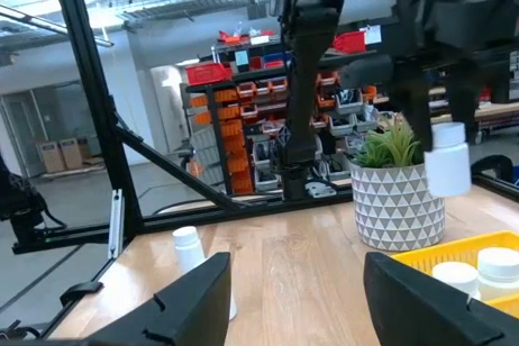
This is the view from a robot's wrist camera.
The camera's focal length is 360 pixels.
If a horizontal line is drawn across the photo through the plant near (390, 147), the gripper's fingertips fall below it.
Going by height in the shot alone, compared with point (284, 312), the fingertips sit higher.
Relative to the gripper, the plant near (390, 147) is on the right.
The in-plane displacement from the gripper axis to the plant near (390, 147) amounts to 0.166 meters to the right and 0.049 meters down.
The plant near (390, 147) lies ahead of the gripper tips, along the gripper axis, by 0.406 meters.
